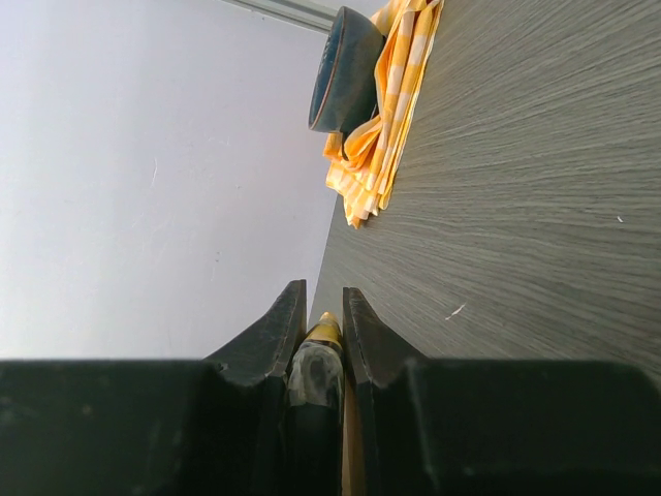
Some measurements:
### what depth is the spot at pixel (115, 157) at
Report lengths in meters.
Approximately 0.642 m.

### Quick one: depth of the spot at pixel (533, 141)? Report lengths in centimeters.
Approximately 20.3 cm.

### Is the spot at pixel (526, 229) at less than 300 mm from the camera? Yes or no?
Yes.

